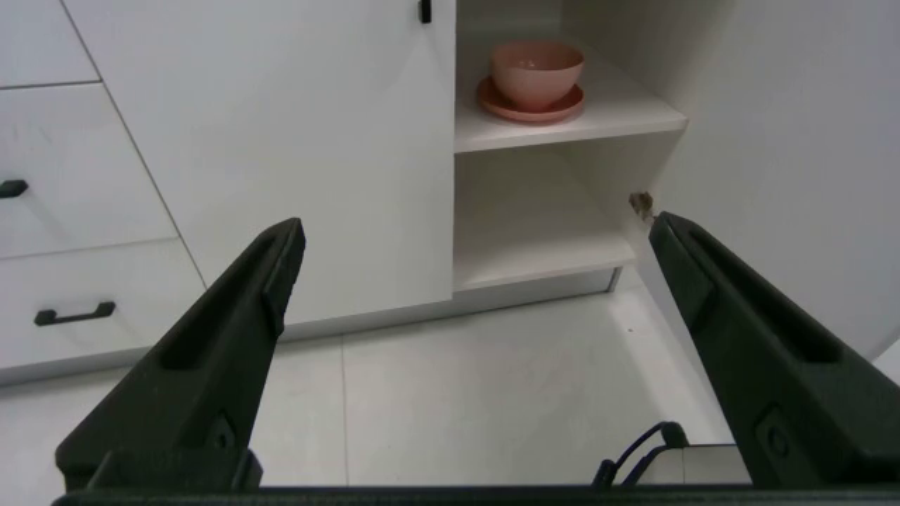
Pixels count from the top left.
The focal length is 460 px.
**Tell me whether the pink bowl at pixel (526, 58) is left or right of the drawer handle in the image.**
Right

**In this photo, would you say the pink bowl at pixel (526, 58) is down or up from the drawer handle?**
Up

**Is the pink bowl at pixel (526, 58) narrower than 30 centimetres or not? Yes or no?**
Yes

